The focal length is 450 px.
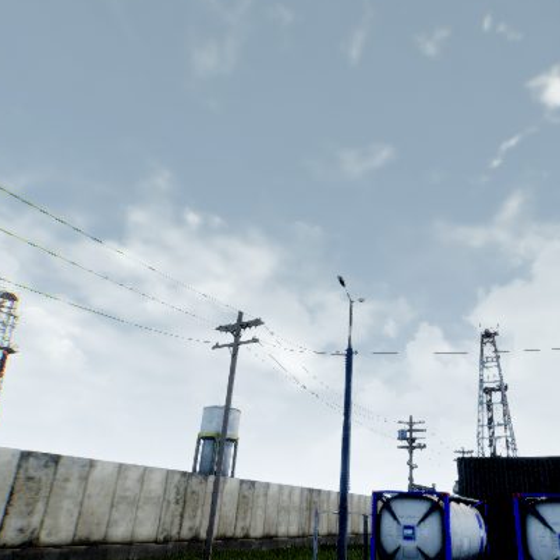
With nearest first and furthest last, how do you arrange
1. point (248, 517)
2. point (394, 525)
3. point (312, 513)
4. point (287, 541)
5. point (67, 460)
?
point (394, 525) < point (67, 460) < point (248, 517) < point (287, 541) < point (312, 513)

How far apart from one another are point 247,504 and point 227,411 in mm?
9075

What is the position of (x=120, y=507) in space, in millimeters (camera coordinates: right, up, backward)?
(-6122, -8922, -17340)

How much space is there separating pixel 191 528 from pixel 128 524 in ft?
11.2

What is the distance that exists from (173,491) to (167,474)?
82cm

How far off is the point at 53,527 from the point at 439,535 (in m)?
13.2

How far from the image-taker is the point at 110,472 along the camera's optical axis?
17.4 m

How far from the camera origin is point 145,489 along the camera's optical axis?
18.4m

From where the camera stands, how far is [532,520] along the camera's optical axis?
41.5 ft

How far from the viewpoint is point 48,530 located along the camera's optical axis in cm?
1517

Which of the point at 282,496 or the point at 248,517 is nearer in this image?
the point at 248,517

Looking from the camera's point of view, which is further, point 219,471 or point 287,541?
point 287,541

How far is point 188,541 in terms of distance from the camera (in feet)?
63.7

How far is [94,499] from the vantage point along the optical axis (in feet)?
54.6

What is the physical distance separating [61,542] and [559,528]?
16.5 metres

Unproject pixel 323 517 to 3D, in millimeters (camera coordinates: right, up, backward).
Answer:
(3003, -16191, -28429)

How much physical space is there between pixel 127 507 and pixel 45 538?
3118mm

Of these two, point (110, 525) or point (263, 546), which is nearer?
point (110, 525)

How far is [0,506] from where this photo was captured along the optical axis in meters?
14.3

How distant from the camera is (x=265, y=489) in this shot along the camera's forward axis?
24.3m

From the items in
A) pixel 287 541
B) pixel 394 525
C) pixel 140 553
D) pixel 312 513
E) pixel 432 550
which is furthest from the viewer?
pixel 312 513

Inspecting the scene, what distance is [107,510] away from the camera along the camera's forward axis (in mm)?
16923

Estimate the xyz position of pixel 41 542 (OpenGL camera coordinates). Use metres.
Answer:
(-7.79, -8.73, -14.91)
